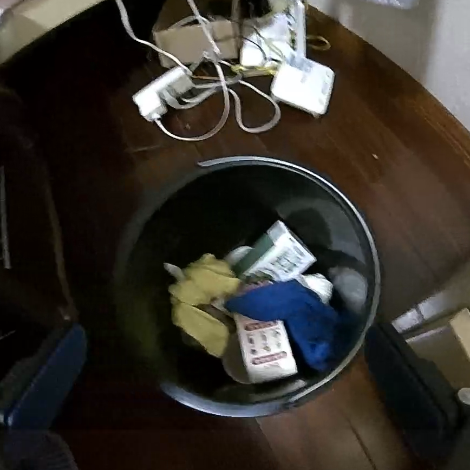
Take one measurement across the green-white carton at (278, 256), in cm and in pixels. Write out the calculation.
Real span: about 6.6 cm
Opposite edges: (257, 276), (299, 239)
Span in pixels = sqrt((299 - 257)^2 + (276 - 239)^2) = 56 px
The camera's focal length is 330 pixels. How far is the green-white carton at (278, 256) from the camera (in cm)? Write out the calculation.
Distance = focal length * real span / span in pixels = 330 * 6.6 / 56 = 38.9 cm
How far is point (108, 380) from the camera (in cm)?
49.6
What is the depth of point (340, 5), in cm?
61.9
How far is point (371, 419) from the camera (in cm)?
40.3
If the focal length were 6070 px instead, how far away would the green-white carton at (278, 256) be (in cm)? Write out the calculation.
Distance = focal length * real span / span in pixels = 6070 * 6.6 / 56 = 715.4 cm
